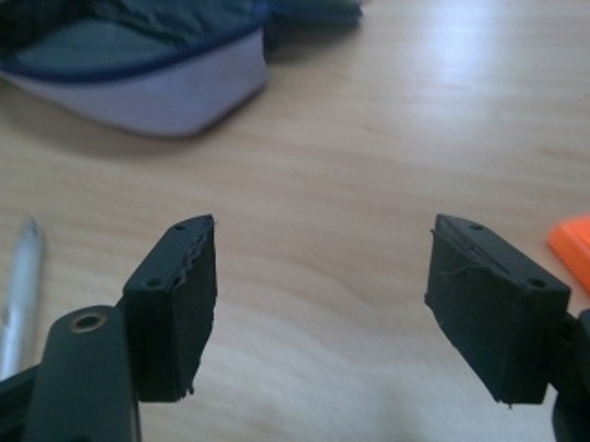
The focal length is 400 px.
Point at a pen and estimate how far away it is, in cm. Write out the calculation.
Location: (19, 308)
Edges: (4, 298), (36, 304)
Size in the image = √((36 - 4)² + (304 - 298)²) = 33 px
Actual size ≈ 1.3 cm
Distance = focal length × actual size / size in the image = 400 × 1.3 / 33 = 15.8 cm
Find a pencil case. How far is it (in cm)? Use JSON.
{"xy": [150, 65], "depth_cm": 20.3}
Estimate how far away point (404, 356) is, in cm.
14.3
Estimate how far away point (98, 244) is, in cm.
18.8
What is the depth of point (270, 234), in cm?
18.3
